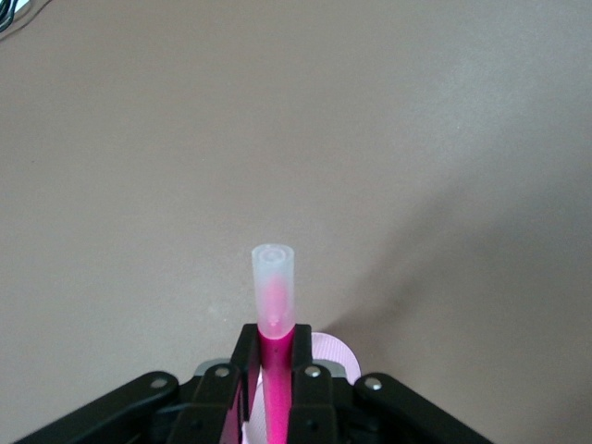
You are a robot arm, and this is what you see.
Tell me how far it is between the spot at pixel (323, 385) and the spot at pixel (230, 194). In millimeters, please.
274
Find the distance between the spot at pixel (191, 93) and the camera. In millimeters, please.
375
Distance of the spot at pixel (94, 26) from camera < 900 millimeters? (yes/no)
yes
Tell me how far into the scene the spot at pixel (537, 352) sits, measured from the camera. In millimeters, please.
310
